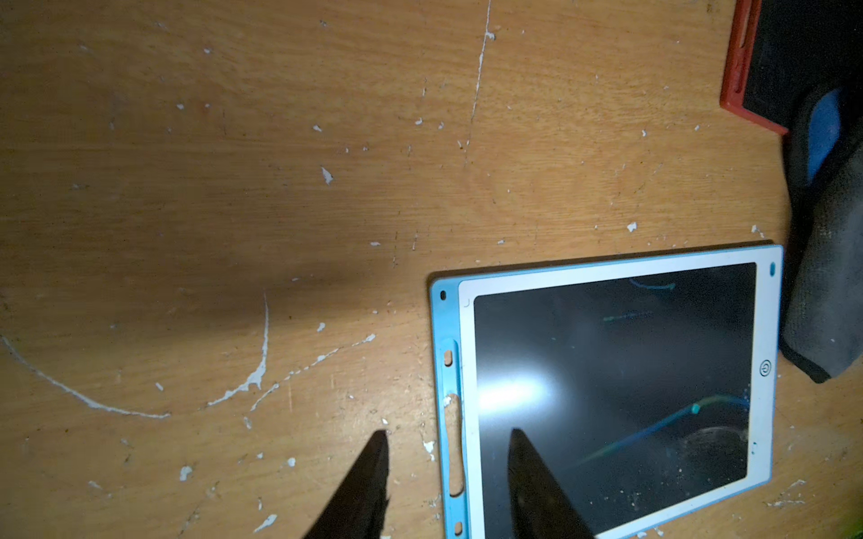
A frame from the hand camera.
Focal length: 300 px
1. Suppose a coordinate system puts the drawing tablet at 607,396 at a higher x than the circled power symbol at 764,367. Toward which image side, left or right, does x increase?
left
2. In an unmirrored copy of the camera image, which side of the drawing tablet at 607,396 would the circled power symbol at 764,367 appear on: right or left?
right
